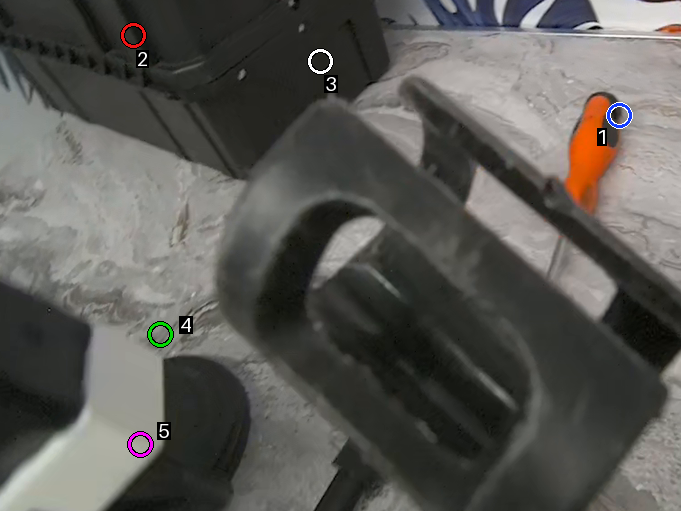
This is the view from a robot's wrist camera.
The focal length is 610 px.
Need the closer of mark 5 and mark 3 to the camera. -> Mark 5.
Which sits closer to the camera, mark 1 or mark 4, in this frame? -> Mark 1.
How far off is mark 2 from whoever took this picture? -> About 18.4 inches.
